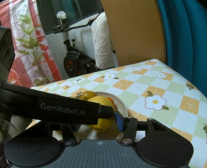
estimated depth of the exercise bike at pixel (75, 58): 117.5 cm
depth reading for the lemon at pixel (102, 124): 14.0 cm
depth at pixel (91, 56): 140.4 cm
pixel (108, 8) depth: 39.7 cm
depth at pixel (67, 29): 99.2 cm
camera depth of pixel (34, 50): 84.9 cm
